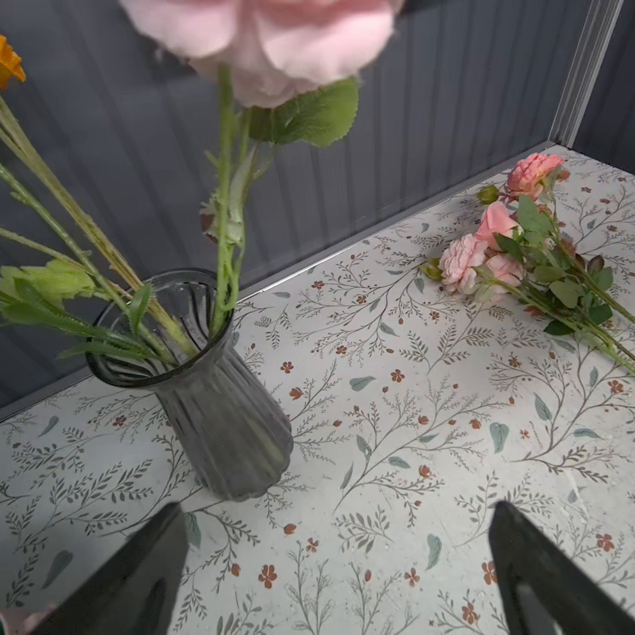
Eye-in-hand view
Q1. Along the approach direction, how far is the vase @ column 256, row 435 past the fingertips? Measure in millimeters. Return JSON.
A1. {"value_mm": 162}

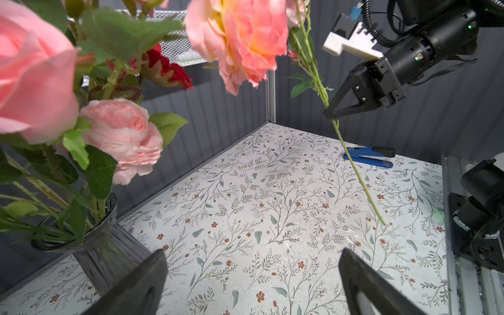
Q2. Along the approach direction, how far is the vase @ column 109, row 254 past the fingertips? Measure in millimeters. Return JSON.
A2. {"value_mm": 111}

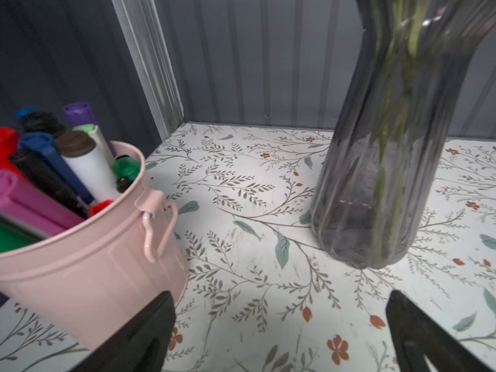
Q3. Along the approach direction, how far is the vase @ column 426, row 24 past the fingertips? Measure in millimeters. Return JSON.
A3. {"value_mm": 59}

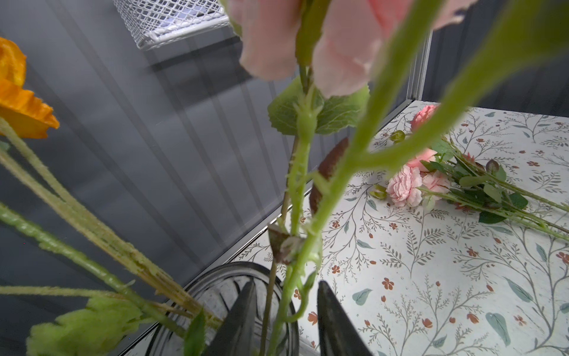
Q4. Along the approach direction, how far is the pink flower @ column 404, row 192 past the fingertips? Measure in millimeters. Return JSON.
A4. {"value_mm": 248}

